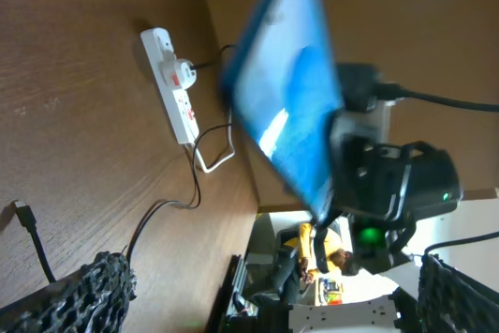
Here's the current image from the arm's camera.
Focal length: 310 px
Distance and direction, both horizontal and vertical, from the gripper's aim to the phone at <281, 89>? Right by 0.1 centimetres, up by 4.4 centimetres.
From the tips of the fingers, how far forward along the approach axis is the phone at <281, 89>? Roughly 5.9 centimetres.
